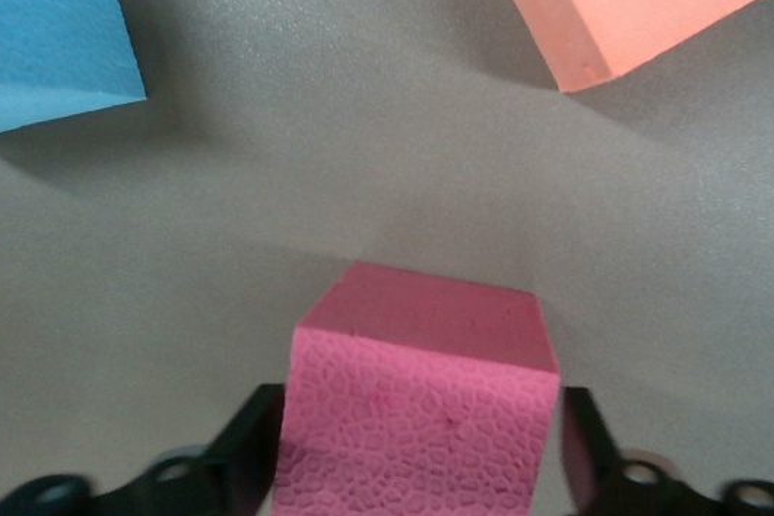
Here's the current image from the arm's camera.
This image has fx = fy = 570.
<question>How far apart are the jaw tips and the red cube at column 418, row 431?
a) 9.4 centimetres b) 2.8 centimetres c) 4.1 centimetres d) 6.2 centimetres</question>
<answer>c)</answer>
